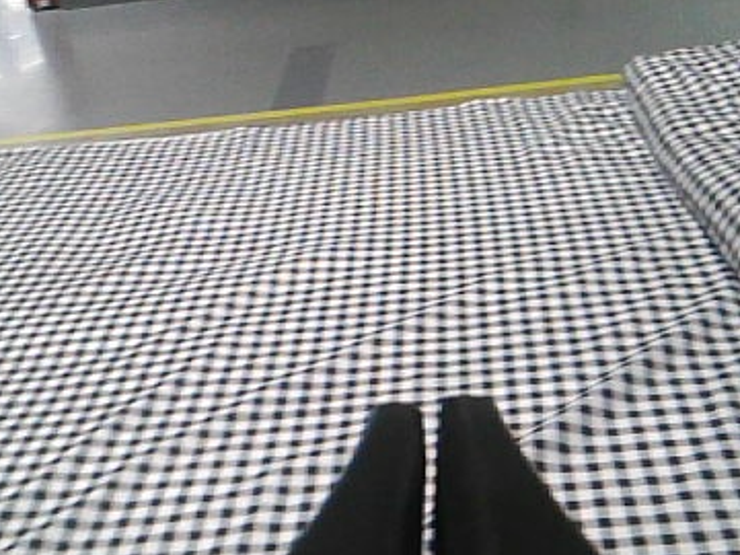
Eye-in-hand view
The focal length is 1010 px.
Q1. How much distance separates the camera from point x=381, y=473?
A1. Approx. 102mm

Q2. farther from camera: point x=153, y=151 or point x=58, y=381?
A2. Point x=153, y=151

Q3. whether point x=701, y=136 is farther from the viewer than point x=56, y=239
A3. No

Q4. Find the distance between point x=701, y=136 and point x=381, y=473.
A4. Approx. 1127mm

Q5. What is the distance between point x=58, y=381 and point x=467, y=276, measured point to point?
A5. Approx. 422mm

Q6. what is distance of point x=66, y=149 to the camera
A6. Approx. 1651mm

